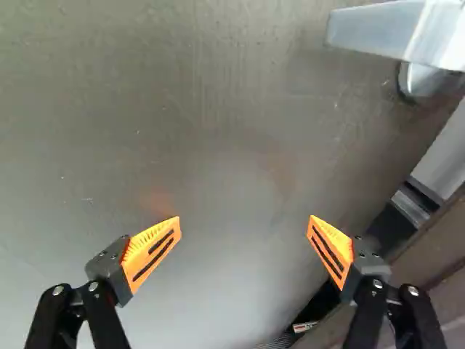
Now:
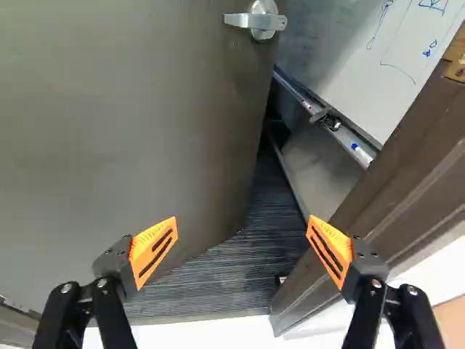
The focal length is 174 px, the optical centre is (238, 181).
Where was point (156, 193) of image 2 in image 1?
hidden
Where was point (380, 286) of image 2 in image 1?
on the gripper
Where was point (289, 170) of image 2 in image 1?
hidden
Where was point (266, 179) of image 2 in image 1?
hidden
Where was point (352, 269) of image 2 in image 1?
on the gripper
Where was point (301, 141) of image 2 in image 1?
hidden
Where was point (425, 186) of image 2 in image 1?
out of view
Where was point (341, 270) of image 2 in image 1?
on the gripper
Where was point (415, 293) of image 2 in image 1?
on the gripper
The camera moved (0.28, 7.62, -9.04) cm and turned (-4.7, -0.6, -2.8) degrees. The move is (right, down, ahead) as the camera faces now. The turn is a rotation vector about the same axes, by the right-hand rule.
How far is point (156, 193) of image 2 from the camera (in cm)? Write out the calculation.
In image 1: hidden, so can't triangulate
Estimated depth ~ 55.3 cm
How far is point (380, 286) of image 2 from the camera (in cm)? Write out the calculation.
In image 1: it moves with the camera, so can't triangulate
Estimated depth ~ 10.3 cm
